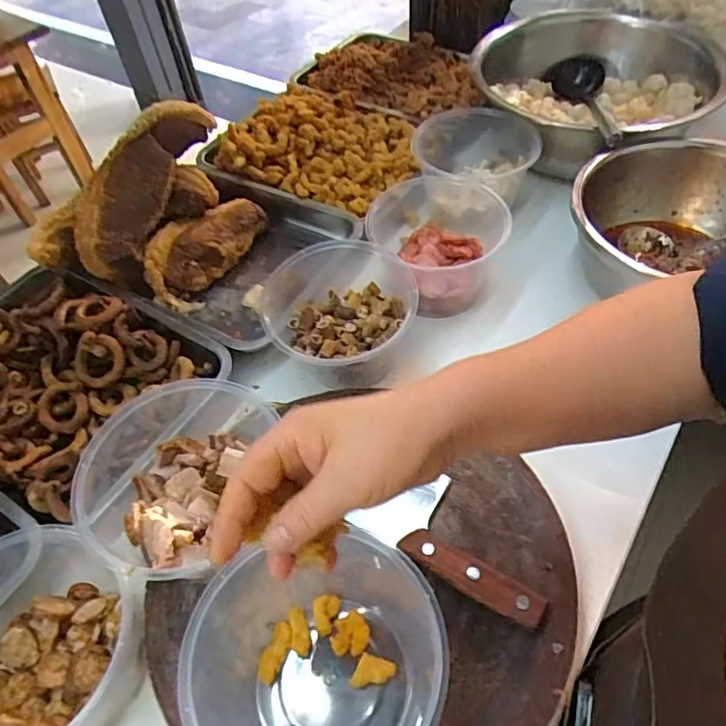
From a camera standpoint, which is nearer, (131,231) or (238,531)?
(238,531)

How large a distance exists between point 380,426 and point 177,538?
0.257m

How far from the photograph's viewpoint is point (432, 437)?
28.6 cm

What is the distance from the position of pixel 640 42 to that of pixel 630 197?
0.313 metres

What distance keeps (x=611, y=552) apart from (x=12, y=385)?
675mm

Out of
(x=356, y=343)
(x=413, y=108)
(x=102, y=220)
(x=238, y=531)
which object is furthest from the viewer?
(x=413, y=108)

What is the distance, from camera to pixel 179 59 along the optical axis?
2.480m

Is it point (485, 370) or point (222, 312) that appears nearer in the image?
point (485, 370)

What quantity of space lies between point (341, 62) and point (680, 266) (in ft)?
2.169

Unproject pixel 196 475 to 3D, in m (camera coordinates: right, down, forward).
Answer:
(-0.152, 0.103, 0.506)

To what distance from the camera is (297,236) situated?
31.35 inches

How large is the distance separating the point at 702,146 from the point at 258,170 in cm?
61.5

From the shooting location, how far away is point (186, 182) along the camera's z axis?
2.537 ft

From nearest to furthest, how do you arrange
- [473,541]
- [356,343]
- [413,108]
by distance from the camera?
[473,541]
[356,343]
[413,108]

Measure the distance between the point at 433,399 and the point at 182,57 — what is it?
270.9cm

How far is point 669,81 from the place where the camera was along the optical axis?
34.80 inches

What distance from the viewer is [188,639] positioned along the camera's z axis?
37.3 centimetres

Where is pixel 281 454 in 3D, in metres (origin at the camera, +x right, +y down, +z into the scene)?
(-0.043, 0.047, 0.289)

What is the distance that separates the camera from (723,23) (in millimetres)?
925

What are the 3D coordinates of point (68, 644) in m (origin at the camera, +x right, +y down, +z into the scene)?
(-0.260, 0.248, 0.490)

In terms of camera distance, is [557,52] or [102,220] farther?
[557,52]

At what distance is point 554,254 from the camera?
0.792 m

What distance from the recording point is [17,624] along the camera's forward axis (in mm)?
485
